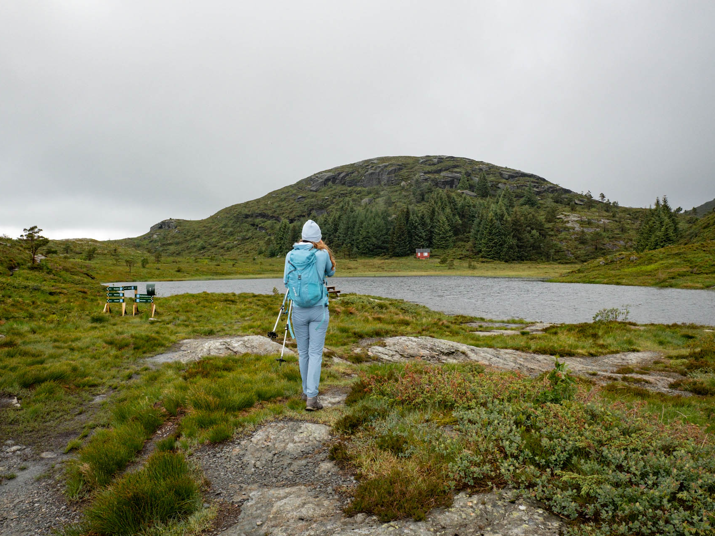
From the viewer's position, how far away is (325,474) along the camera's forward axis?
199 inches

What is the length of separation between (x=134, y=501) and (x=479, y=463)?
173 inches

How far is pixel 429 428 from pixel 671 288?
73451 mm

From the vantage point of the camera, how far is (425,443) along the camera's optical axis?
5.18 m

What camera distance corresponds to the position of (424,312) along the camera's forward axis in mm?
33085

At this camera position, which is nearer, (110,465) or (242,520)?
(242,520)

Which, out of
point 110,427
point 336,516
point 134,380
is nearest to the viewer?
point 336,516

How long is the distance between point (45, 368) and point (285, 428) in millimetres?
8513

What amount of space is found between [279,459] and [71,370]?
8.49m

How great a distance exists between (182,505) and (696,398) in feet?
41.2

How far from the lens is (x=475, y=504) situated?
389 cm

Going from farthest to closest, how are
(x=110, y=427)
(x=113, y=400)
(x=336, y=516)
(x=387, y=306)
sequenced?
(x=387, y=306), (x=113, y=400), (x=110, y=427), (x=336, y=516)

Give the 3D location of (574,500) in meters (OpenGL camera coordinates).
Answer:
(2.36, -2.54, -3.84)

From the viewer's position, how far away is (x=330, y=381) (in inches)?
370

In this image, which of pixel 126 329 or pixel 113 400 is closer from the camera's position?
pixel 113 400

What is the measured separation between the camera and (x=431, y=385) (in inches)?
282

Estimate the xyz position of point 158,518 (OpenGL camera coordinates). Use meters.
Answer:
(-2.43, -3.07, -4.18)

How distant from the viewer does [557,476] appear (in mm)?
4278

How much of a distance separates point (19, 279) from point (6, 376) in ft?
76.3

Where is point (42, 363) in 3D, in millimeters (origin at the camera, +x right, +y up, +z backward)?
(-9901, -3014, -10679)

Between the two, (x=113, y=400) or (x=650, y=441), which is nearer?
(x=650, y=441)

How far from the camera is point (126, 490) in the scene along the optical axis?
4359 millimetres

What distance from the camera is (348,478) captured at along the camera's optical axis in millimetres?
4839
